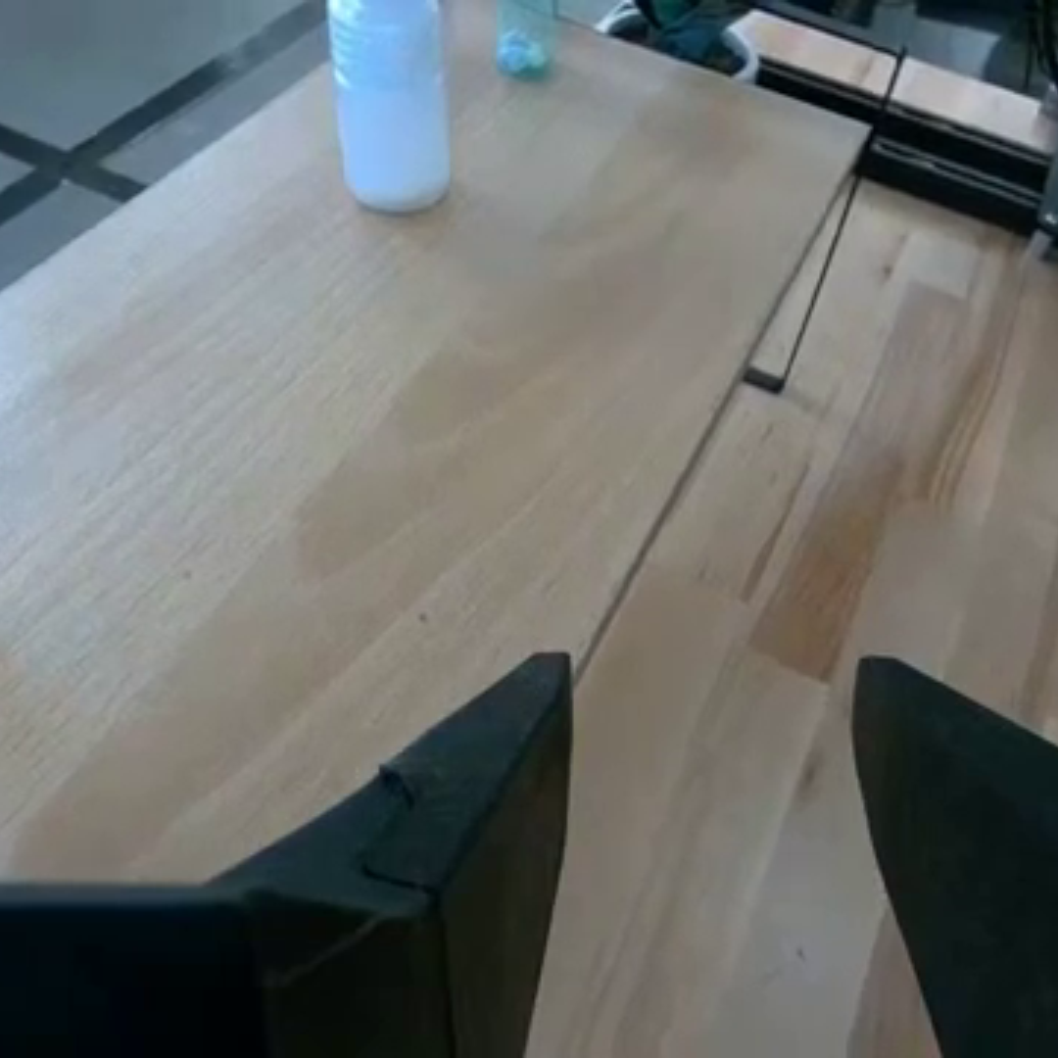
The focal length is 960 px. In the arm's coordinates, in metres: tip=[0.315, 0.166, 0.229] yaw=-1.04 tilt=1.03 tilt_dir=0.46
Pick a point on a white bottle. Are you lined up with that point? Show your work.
White bottle: pixel (392, 54)
Where the gripper would land if lowered straight down: (642, 940)
Error right in the picture ≈ -0.078 m
Error up in the picture ≈ 0.222 m
Picture right, in the arm's axes = (cos(yaw), sin(yaw)) = (cos(-1.04), sin(-1.04)) = (0.506, -0.862)
Picture up, in the arm's axes = (-sin(yaw), cos(yaw)) = (0.862, 0.506)
Move = error right × picture right + error up × picture up = -0.078 × (0.506, -0.862) + 0.222 × (0.862, 0.506) = (0.152, 0.180) m
Target = tip + move = (0.315, 0.166) + (0.152, 0.180) = (0.467, 0.346) m
Length of the move = √(0.152² + 0.180²) = 0.236 m
Lined up (within 0.02 m)? 0.236 ≥ 0.02, so no
